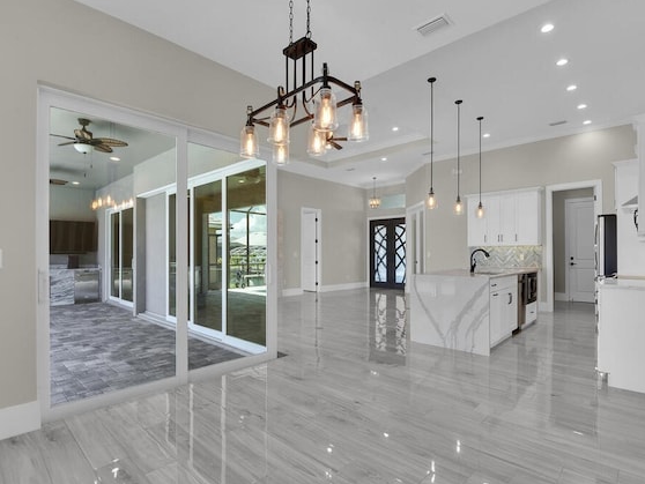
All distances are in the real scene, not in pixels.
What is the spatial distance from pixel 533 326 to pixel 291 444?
16.7ft

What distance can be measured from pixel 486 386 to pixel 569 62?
3987 mm

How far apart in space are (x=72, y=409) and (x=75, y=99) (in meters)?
2.31

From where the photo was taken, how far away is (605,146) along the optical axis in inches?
261

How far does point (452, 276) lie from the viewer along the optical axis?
452 cm

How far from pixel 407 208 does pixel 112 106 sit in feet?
27.4

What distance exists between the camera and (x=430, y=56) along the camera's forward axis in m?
4.32

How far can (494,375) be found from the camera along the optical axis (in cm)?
352

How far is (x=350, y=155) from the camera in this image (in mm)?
9129

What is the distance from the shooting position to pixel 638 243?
177 inches

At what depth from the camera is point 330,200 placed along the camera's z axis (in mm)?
11102

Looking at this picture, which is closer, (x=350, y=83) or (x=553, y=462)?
(x=553, y=462)

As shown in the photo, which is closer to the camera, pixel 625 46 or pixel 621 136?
pixel 625 46

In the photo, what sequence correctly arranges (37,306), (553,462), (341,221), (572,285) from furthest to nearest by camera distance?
(341,221)
(572,285)
(37,306)
(553,462)

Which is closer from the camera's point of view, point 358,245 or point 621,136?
point 621,136

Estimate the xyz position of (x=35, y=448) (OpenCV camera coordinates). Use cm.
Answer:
(-177, 127, 215)

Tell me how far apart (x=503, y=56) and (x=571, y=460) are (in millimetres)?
4157

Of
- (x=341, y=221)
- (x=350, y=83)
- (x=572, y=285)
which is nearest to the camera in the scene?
(x=350, y=83)

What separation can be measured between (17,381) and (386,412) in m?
2.57

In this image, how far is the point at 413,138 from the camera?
7.92 meters

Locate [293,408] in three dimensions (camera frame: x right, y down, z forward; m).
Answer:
(-0.23, 1.30, 2.78)

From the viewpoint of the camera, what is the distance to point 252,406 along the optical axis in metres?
2.83

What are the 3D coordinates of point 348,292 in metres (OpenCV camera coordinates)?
(0.74, 1.48, 10.48)
